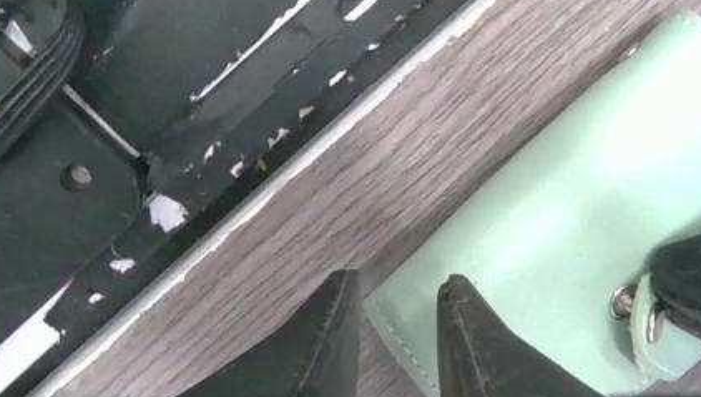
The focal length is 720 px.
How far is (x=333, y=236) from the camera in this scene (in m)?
0.18

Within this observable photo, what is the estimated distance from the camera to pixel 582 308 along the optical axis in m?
0.17

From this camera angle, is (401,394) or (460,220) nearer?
(460,220)

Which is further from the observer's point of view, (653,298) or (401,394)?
(401,394)

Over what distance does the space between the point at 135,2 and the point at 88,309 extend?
72 mm

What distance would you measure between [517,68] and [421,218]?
0.04m

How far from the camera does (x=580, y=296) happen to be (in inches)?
6.57

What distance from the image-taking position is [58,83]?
6.13 inches

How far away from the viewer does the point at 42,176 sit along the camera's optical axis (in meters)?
0.16

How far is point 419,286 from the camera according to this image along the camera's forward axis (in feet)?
0.54

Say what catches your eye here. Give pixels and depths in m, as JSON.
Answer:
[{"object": "card holder", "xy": [610, 210], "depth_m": 0.163}]

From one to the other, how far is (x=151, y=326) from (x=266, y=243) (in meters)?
0.03

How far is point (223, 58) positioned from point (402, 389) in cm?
9.8

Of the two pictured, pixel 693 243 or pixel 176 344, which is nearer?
pixel 693 243

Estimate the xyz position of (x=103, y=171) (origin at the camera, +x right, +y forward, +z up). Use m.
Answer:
(-0.053, 0.161, 0.006)

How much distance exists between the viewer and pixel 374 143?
0.575ft

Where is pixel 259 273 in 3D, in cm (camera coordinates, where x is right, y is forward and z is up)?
(-2.2, 17.9, -1.8)

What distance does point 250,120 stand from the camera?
16.9 centimetres
